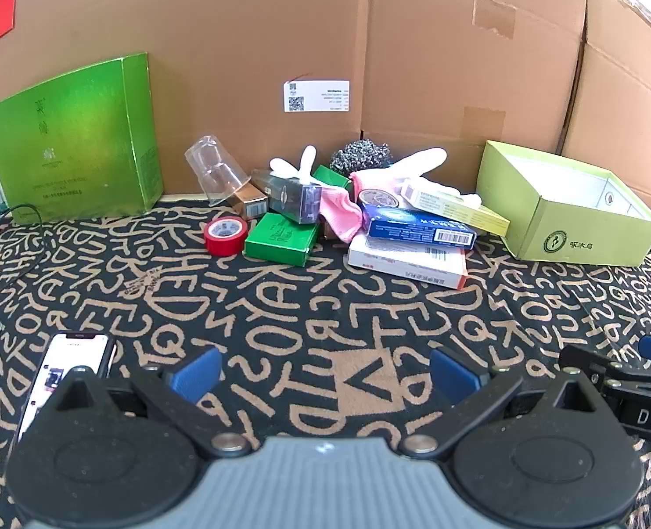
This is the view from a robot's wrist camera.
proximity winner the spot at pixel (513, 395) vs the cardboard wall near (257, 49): The spot at pixel (513, 395)
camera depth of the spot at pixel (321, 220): 339 mm
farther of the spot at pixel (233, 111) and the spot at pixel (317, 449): The spot at pixel (233, 111)
